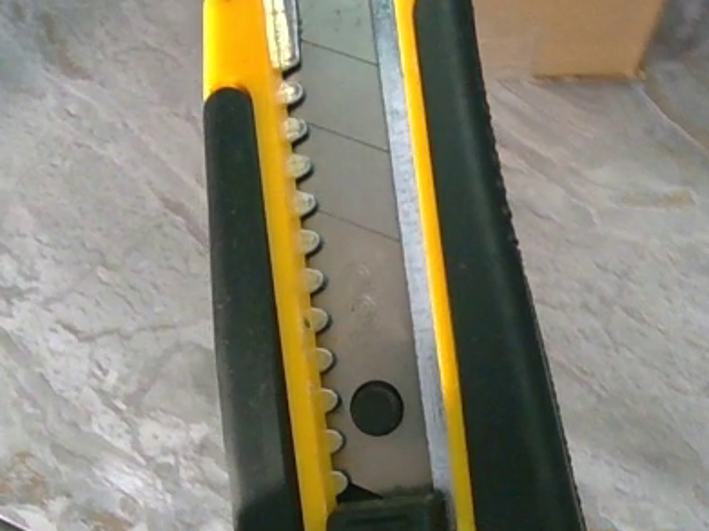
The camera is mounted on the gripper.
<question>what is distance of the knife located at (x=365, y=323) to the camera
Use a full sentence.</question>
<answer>Along the camera's viewing axis, the knife located at (x=365, y=323) is 7.4 centimetres out.</answer>
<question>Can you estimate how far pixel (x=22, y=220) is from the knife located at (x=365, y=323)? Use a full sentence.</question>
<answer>Between the knife located at (x=365, y=323) and pixel (x=22, y=220), the distance is 24.9 centimetres.</answer>
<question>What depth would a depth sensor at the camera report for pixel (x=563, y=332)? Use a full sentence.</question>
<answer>The range from the camera to pixel (x=563, y=332) is 24.0 centimetres.</answer>
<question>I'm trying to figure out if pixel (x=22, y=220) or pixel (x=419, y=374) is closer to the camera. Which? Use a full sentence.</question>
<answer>Of pixel (x=22, y=220) and pixel (x=419, y=374), nearest the camera position is pixel (x=419, y=374).</answer>
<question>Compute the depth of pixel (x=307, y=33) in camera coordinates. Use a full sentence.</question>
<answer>Pixel (x=307, y=33) is at a depth of 8.0 centimetres.</answer>
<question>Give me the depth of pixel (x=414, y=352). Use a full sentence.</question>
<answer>Pixel (x=414, y=352) sits 7.3 centimetres from the camera.</answer>
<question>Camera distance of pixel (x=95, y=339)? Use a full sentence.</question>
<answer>From the viewpoint of this photo, pixel (x=95, y=339) is 27.3 centimetres away.</answer>
